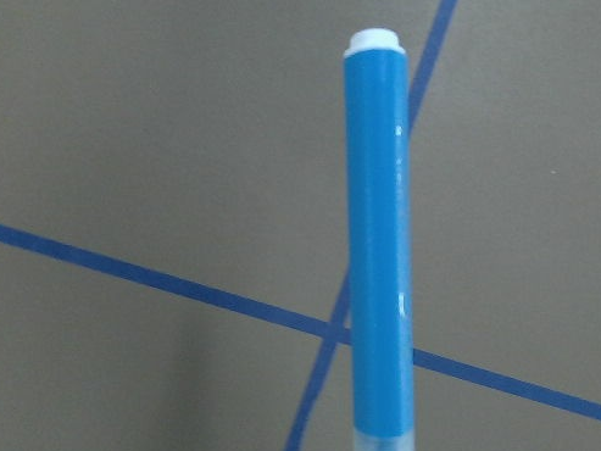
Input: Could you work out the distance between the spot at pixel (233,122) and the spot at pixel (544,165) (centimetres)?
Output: Best guess: 19.9 cm.
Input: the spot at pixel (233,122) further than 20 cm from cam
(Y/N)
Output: Y
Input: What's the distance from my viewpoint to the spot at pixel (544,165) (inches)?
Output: 14.0 in.
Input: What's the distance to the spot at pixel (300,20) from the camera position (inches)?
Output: Approximately 13.8 in.
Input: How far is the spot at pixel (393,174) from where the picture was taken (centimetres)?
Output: Depth: 12.7 cm.
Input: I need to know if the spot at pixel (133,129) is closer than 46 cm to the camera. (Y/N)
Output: Y
